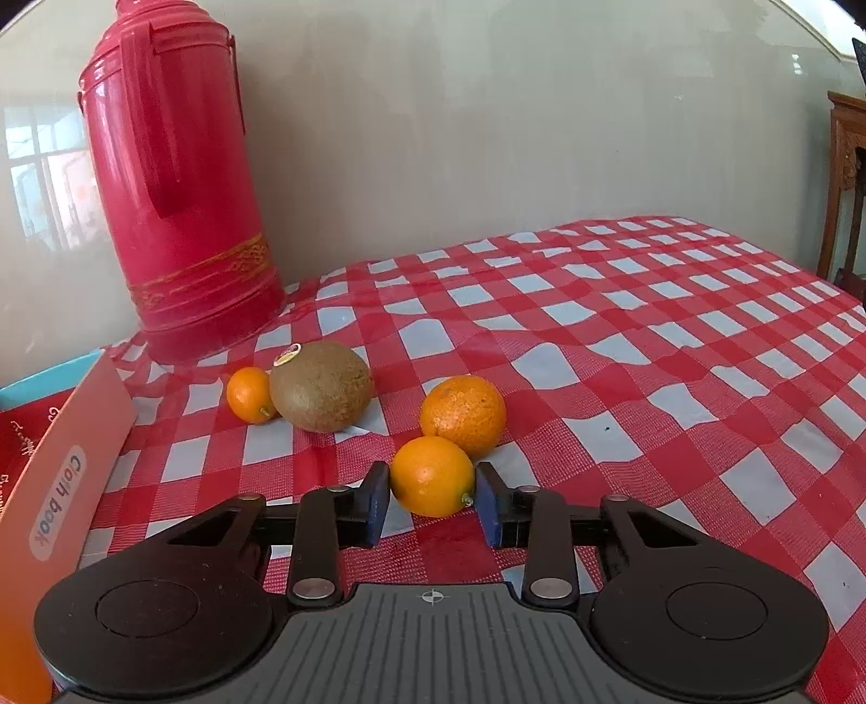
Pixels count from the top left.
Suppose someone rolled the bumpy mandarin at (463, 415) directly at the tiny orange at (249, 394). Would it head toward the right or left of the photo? left
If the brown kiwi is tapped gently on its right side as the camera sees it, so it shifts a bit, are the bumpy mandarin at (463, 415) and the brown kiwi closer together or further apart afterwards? further apart
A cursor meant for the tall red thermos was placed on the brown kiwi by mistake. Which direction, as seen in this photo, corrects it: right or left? left
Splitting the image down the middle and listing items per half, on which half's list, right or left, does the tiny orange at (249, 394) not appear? right
